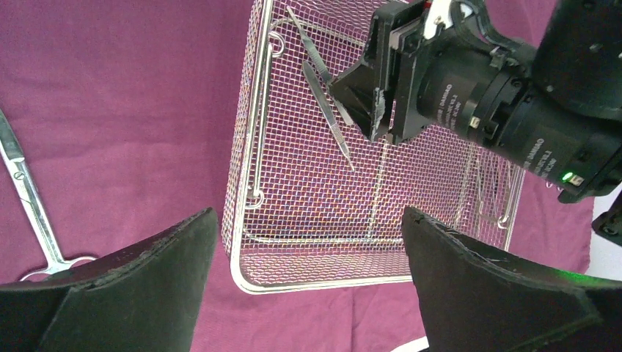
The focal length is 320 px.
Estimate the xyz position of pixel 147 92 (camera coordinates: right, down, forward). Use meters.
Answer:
(-0.129, -0.066, 0.244)

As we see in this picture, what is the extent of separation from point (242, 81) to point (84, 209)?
15.4 cm

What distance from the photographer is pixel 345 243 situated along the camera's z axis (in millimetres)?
352

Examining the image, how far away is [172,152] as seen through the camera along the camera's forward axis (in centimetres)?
25.9

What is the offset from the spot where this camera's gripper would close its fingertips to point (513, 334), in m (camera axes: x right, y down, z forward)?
(0.045, 0.016, -0.082)

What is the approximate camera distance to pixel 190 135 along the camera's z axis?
26.3cm

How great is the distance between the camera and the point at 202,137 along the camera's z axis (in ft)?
0.880

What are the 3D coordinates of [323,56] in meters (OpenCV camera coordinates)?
(0.011, -0.118, 0.307)

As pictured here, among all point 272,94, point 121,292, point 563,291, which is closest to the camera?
point 563,291

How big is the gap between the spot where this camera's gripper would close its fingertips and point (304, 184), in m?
0.170

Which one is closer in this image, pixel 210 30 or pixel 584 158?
pixel 584 158

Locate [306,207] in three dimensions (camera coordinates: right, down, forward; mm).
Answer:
(-7, 30, 322)

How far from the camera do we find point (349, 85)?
0.262 meters

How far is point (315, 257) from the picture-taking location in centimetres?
32.8

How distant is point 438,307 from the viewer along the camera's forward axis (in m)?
0.106

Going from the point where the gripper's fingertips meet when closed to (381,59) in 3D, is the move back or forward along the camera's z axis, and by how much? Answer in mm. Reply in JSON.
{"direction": "forward", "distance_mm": 50}

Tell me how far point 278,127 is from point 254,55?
9.1cm

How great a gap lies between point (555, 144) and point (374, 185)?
20.9 centimetres

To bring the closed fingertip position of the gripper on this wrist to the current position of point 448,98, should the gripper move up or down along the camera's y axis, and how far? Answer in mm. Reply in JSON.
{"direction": "up", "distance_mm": 66}

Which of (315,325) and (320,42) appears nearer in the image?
(320,42)

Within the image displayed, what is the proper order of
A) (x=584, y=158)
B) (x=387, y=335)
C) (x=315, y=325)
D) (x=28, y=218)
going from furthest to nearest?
(x=387, y=335)
(x=315, y=325)
(x=28, y=218)
(x=584, y=158)

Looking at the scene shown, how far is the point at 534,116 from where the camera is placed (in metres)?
0.164

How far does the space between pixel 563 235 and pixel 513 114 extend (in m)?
0.576

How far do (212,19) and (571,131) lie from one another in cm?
25.8

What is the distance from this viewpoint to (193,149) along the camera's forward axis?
26.6cm

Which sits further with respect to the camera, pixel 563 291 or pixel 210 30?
pixel 210 30

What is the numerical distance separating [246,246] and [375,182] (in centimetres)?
15.9
